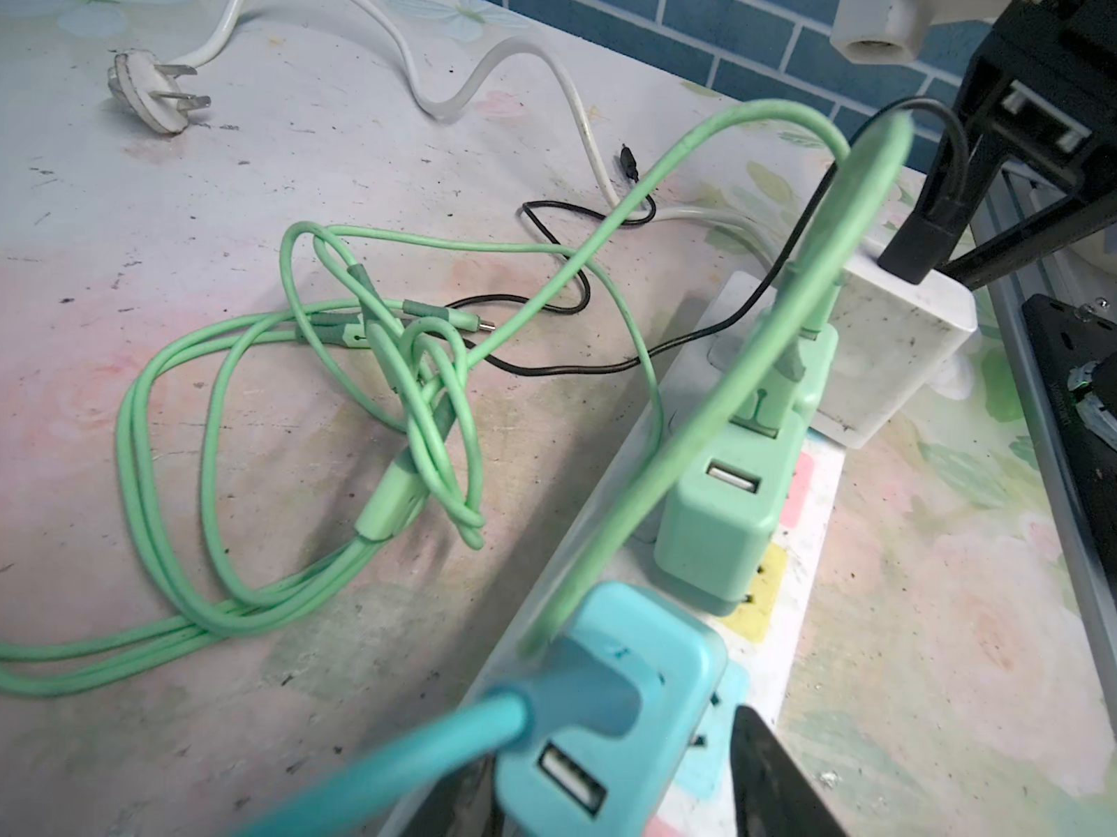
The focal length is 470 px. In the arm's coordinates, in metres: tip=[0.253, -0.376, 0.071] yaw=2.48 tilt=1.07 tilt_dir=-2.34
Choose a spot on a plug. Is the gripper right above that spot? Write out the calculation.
Plug: at (142, 82)
Spot straight below the gripper: (572, 754)
Error right in the picture ≈ -0.221 m
Error up in the picture ≈ 0.260 m
Picture right, in the arm's axes = (cos(yaw), sin(yaw)) = (cos(2.48), sin(2.48)) = (-0.789, 0.614)
Picture up, in the arm's axes = (-sin(yaw), cos(yaw)) = (-0.614, -0.789)
Move = error right × picture right + error up × picture up = -0.221 × (-0.789, 0.614) + 0.260 × (-0.614, -0.789) = (0.015, -0.341) m
Target = tip + move = (0.253, -0.376) + (0.015, -0.341) = (0.268, -0.717) m
Length of the move = √(0.015² + (-0.341)²) = 0.341 m
Lined up (within 0.02 m)? 0.341 ≥ 0.02, so no
